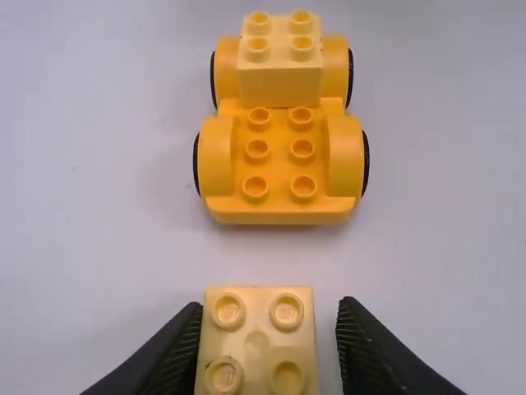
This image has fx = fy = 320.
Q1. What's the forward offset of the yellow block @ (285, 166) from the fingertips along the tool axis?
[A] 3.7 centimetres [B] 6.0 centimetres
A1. [A] 3.7 centimetres

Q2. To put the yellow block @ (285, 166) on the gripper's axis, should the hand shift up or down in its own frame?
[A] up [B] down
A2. [A] up

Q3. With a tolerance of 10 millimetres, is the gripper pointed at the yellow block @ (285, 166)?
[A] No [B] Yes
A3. [A] No

